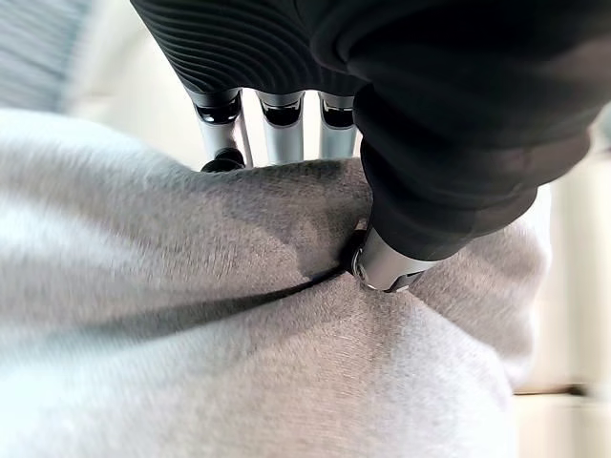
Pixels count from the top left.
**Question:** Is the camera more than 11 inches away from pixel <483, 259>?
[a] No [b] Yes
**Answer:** a

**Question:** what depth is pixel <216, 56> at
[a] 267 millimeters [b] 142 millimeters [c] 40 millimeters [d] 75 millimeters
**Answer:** d

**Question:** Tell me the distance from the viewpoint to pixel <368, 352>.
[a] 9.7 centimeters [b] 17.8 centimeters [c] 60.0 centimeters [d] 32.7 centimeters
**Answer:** a

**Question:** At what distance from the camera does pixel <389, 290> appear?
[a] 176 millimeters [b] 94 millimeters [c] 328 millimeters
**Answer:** b

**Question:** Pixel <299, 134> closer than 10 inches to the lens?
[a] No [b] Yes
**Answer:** b

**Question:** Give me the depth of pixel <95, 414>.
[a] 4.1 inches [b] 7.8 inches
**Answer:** a

